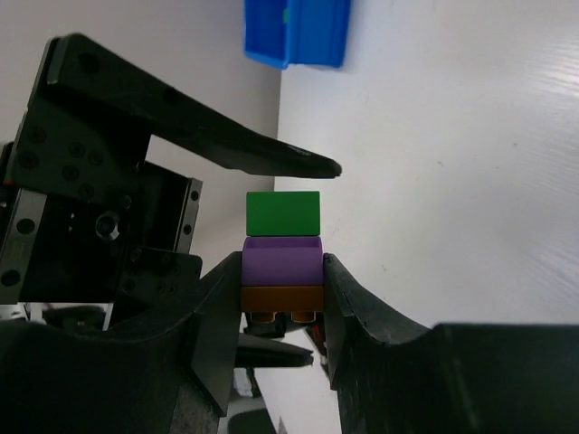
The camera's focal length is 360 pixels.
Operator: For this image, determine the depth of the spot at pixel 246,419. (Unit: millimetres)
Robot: 2236 millimetres
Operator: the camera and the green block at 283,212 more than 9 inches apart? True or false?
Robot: false
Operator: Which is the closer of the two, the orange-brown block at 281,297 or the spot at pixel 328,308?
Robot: the spot at pixel 328,308
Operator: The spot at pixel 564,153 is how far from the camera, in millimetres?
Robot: 243 millimetres
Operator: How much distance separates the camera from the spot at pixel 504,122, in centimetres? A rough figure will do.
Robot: 28 centimetres
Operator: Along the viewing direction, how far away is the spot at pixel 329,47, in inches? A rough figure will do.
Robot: 18 inches
